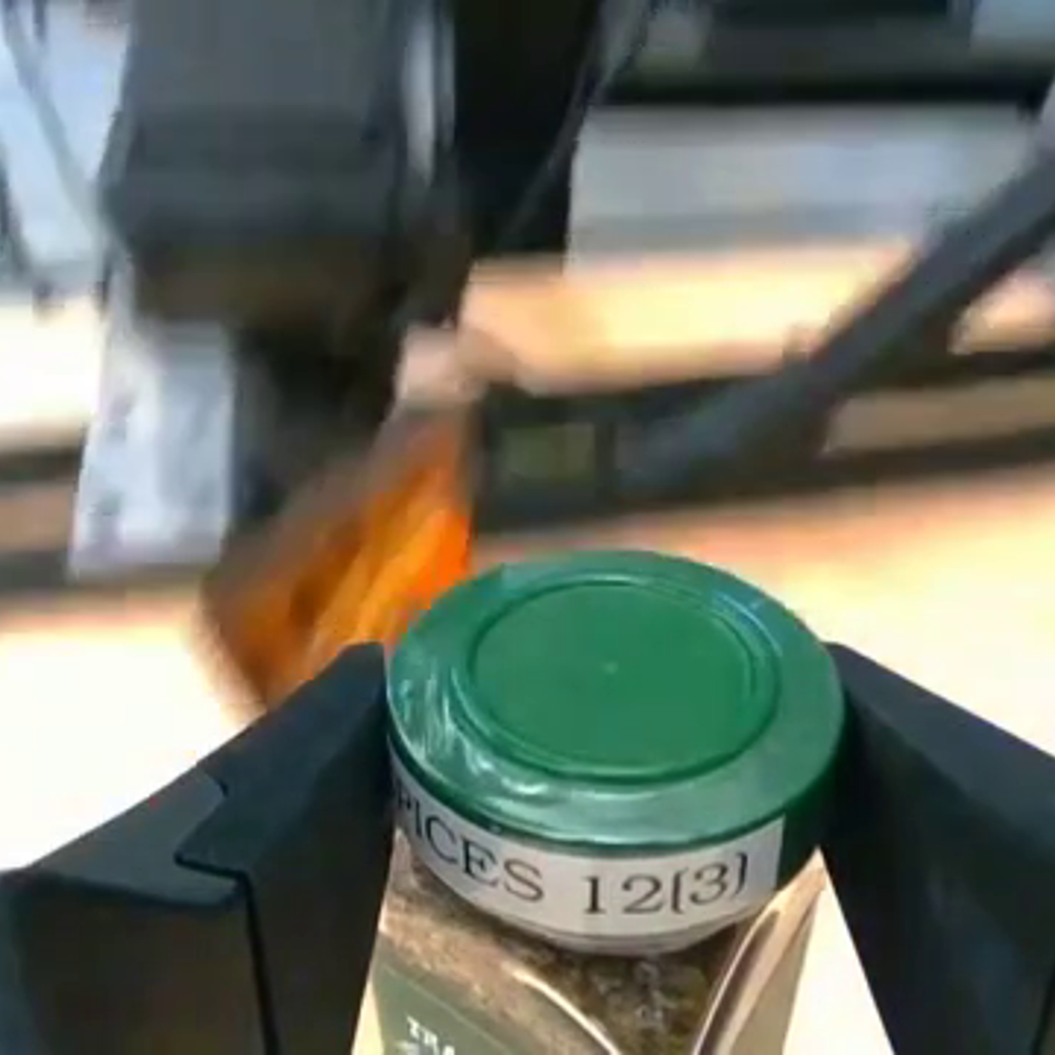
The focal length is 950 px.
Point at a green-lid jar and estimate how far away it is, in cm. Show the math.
Pixel: (622, 707)
Opposite edges: (394, 753), (836, 753)
Size in the image = 836 − 394 = 442 px
Real size ≈ 3.8 cm
Distance = focal length × real size / size in the image = 950 × 3.8 / 442 = 8.2 cm
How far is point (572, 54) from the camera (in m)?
0.541
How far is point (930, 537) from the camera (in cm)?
34.6
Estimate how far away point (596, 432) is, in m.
0.351
